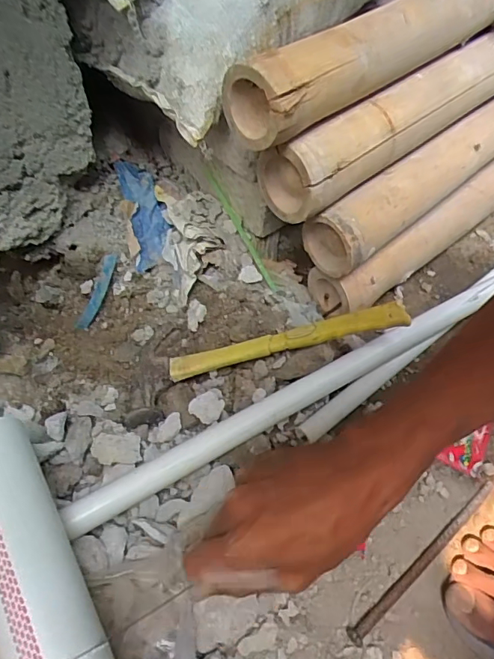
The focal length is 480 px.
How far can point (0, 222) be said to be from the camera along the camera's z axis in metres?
0.502

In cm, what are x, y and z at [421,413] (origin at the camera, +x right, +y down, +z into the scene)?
(10.9, 5.3, 30.4)

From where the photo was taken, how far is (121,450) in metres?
0.427

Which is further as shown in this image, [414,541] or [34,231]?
[34,231]

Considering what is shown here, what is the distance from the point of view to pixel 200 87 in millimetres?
436

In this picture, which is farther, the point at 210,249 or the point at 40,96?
the point at 210,249

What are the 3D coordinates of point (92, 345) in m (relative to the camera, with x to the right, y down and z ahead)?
(-0.168, 0.017, 0.527)

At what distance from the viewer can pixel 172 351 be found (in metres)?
0.523

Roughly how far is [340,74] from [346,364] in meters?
0.257

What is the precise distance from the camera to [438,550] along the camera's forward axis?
0.425 meters

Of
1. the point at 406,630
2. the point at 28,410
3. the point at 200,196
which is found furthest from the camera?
the point at 200,196

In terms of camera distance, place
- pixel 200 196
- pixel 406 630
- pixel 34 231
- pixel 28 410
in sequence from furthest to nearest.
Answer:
pixel 200 196 > pixel 34 231 > pixel 28 410 > pixel 406 630

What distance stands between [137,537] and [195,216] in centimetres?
35.2

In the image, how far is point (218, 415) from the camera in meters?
0.461

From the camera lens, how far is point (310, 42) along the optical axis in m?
0.406

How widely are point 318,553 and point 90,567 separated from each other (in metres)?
0.185

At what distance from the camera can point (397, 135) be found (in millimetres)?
468

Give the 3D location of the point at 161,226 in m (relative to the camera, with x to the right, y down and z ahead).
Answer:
(-0.103, -0.124, 0.582)

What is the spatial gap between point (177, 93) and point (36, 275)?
290mm

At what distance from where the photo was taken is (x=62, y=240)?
563mm

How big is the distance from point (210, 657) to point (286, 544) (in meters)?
0.150

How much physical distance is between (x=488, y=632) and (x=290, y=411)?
0.760 feet

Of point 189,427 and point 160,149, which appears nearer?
point 189,427
